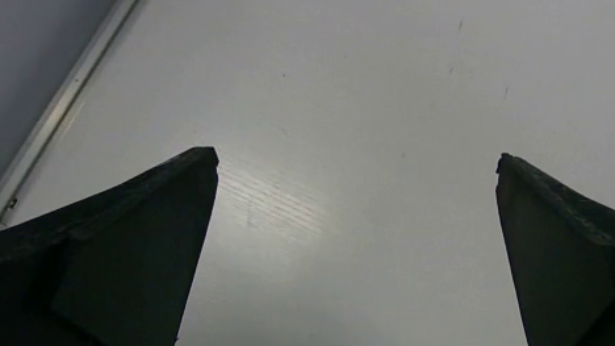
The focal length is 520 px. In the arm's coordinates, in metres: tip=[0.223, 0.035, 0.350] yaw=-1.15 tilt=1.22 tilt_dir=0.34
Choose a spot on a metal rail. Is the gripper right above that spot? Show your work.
Metal rail: at (112, 34)
Going straight down, the gripper lands at: (289, 243)
Gap right in the image ≈ -0.179 m
Gap up in the image ≈ 0.188 m
Image right, in the arm's axes = (cos(yaw), sin(yaw)) = (cos(-1.15), sin(-1.15)) = (0.408, -0.913)
Image up, in the arm's axes = (-sin(yaw), cos(yaw)) = (0.913, 0.408)
Move = gap right · image right + gap up · image up = -0.179 · (0.408, -0.913) + 0.188 · (0.913, 0.408) = (0.099, 0.240) m
Goal = tip + move = (0.223, 0.035) + (0.099, 0.240) = (0.322, 0.275) m
Distance to move = √(0.099² + 0.240²) = 0.260 m
Lined up (within 0.02 m)? 0.260 ≥ 0.02, so no
